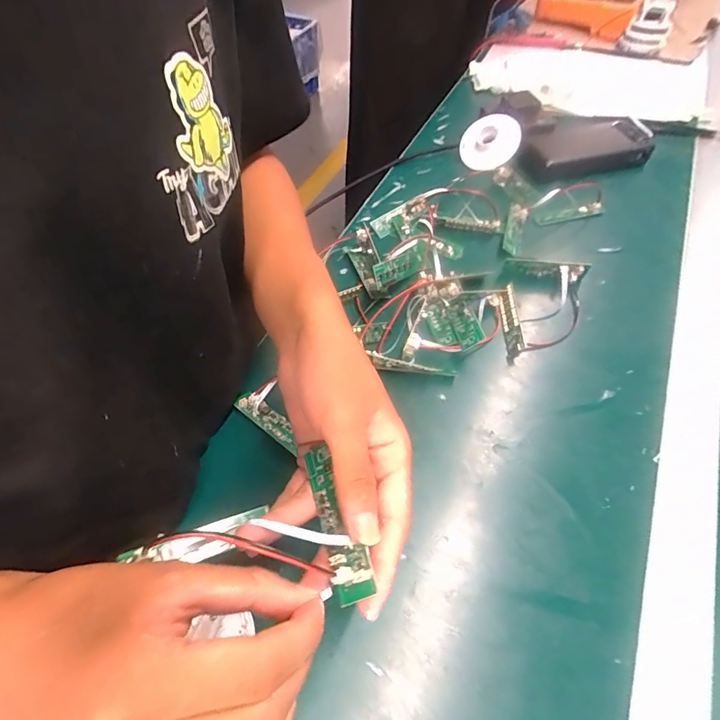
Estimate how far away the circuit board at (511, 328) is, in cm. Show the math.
Endpoints: (504, 286), (518, 357)
Actual span ≈ 6.7 cm
Apparent span = √((518 − 504)² + (357 − 286)²) = 72 px
Focal length ≈ 430 px
Depth = focal length × actual span / apparent span = 430 × 6.7 / 72 = 40.0 cm
